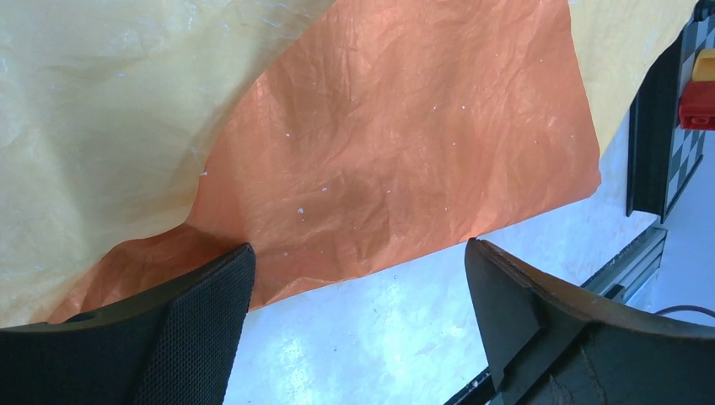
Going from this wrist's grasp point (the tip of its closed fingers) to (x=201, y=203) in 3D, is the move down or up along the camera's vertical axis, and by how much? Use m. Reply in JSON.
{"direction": "up", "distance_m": 0.019}

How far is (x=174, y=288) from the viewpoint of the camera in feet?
0.31

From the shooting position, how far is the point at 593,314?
0.245 feet

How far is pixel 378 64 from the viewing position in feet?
0.52

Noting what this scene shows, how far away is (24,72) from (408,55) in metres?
0.14

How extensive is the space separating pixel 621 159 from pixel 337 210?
1.316 ft

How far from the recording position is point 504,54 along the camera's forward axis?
21.0cm

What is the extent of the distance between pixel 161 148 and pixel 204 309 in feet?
0.19

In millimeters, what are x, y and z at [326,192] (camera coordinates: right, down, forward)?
(-16, -4, 162)

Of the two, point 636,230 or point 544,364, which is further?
point 636,230

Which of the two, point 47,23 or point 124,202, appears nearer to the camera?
point 47,23

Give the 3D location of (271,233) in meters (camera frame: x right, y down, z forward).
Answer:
(-0.039, 0.013, 0.152)

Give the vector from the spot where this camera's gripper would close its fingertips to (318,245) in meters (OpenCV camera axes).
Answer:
(-0.021, 0.001, 0.022)

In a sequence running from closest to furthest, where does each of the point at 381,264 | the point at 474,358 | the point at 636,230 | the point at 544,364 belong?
the point at 544,364 → the point at 381,264 → the point at 474,358 → the point at 636,230

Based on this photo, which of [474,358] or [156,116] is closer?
[156,116]

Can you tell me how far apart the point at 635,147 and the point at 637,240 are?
0.637ft

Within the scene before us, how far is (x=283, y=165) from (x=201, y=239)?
41 mm

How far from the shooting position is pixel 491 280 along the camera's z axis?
0.407 feet

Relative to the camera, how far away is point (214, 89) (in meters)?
0.13

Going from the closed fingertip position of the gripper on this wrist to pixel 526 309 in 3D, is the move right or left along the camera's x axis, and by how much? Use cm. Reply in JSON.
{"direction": "right", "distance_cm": 4.4}

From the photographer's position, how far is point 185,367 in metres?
0.09

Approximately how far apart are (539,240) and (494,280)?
234 mm

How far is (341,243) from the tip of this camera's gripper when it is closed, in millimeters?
30

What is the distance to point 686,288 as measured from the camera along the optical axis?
24.88 inches

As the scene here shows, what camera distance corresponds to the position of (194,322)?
9.6 centimetres

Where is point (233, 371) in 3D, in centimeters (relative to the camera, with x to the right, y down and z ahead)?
(-5.8, 7.5, 16.1)

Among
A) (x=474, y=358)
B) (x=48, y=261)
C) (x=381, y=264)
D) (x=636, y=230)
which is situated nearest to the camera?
(x=48, y=261)
